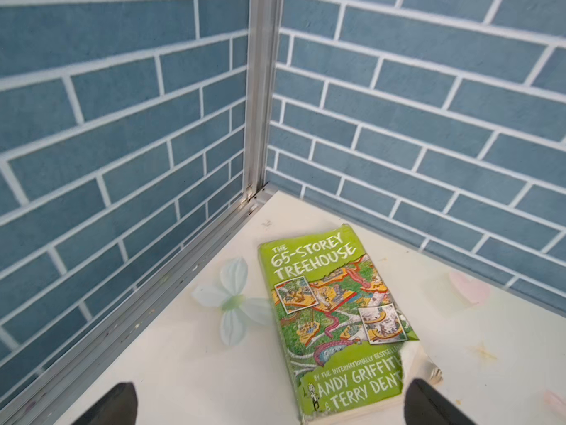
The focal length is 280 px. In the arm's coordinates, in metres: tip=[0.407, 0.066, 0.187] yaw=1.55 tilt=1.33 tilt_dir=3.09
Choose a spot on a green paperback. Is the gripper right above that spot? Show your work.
Green paperback: pixel (336, 318)
Going straight down, the gripper lands: below the picture
Offset right in the picture ≈ 0.090 m
Offset up in the picture ≈ 0.122 m
Picture right, in the arm's axes = (cos(yaw), sin(yaw)) = (cos(1.55), sin(1.55)) = (0.021, 1.000)
Picture up, in the arm's axes = (-sin(yaw), cos(yaw)) = (-1.000, 0.021)
Move = offset right × picture right + offset up × picture up = 0.090 × (0.021, 1.000) + 0.122 × (-1.000, 0.021) = (-0.120, 0.093) m
Goal = tip + move = (0.407, 0.066) + (-0.120, 0.093) = (0.287, 0.159) m
Length of the move = √((-0.120)² + 0.093²) = 0.152 m
Lined up (within 0.02 m)? 0.152 ≥ 0.02, so no
